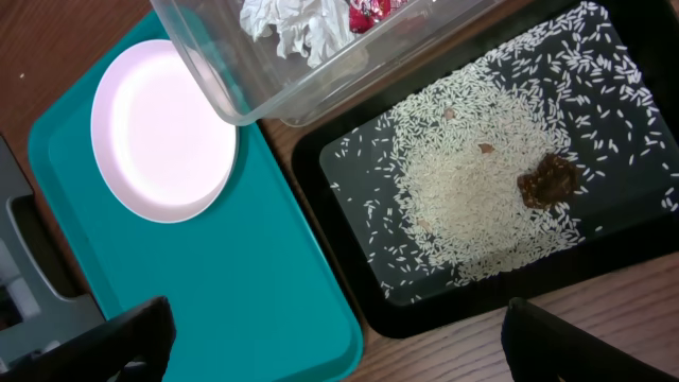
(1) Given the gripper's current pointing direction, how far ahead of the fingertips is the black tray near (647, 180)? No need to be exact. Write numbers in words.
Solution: Sixteen centimetres
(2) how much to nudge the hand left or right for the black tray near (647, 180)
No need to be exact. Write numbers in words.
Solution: Right by twenty-three centimetres
